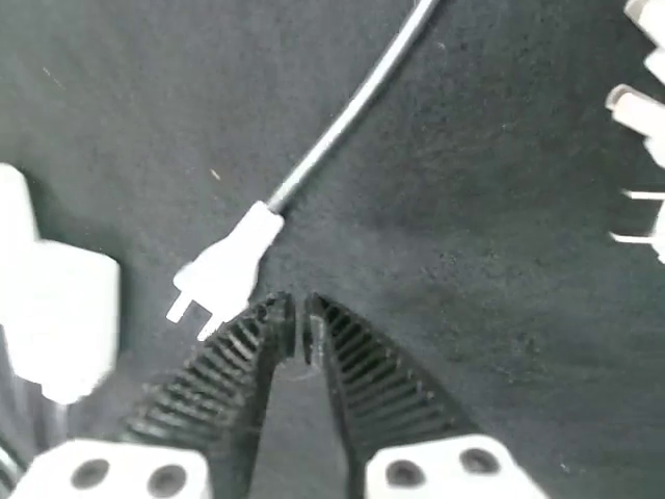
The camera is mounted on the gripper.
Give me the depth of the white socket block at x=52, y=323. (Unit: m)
0.166 m
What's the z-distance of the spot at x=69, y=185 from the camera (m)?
0.168 m
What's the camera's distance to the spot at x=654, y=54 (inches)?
4.7 in
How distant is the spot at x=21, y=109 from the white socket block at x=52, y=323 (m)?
0.074 m
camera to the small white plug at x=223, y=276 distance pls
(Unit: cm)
16.2 cm
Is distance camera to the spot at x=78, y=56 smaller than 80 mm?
no
